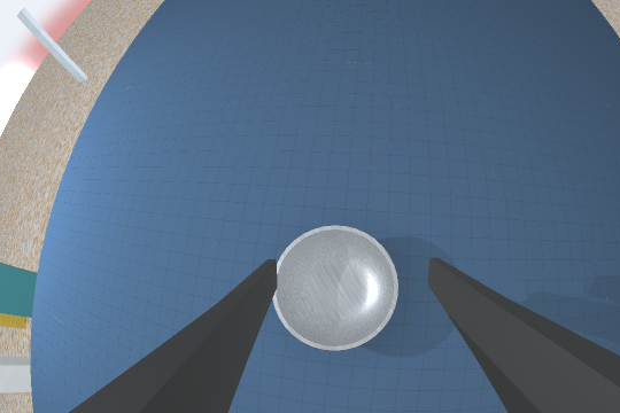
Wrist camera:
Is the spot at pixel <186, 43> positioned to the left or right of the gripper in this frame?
left
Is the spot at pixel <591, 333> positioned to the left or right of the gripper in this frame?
right
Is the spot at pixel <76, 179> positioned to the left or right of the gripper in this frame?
left
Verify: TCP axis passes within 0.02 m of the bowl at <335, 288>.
no
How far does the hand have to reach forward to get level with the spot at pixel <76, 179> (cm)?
roughly 15.9 cm
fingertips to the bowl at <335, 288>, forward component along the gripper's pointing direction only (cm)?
roughly 6.8 cm
